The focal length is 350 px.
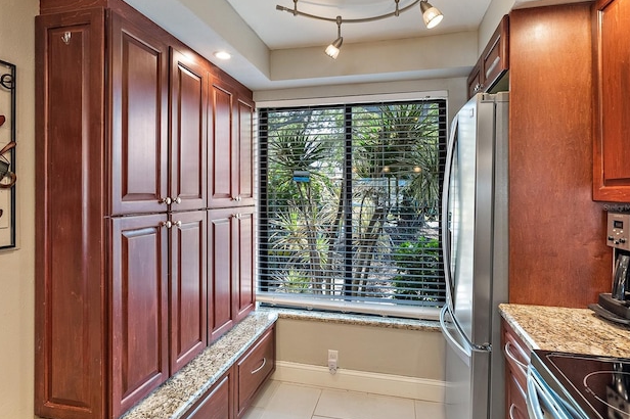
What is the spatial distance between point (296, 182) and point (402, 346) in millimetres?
1467

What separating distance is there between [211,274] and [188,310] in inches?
11.4

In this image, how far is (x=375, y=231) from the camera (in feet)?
8.76

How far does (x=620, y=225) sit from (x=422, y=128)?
1.41 metres

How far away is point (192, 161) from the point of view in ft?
6.33

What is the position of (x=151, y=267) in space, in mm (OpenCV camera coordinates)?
(-759, 269, 1615)

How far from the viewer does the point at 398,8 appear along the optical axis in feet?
6.49

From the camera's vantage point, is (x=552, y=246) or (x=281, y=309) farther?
(x=281, y=309)

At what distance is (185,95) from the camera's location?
1.87 m

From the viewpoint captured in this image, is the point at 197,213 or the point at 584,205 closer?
the point at 584,205

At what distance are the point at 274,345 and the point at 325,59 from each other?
2172mm

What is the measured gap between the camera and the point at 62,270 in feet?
4.60

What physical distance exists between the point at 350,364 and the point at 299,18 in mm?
2378

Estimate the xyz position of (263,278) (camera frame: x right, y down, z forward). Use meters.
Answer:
(-0.43, 0.58, 2.91)

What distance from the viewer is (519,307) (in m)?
1.58

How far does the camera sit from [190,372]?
1.80 meters

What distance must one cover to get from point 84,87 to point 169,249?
2.62 ft

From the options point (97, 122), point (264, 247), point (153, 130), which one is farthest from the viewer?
point (264, 247)

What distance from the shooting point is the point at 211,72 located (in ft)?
7.03

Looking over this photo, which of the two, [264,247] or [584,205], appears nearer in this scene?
[584,205]

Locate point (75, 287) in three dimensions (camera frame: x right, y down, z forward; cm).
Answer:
(-96, 31, 139)

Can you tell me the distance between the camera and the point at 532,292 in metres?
1.60

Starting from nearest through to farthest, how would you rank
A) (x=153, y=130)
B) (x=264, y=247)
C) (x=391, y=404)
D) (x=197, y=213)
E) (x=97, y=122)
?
1. (x=97, y=122)
2. (x=153, y=130)
3. (x=197, y=213)
4. (x=391, y=404)
5. (x=264, y=247)
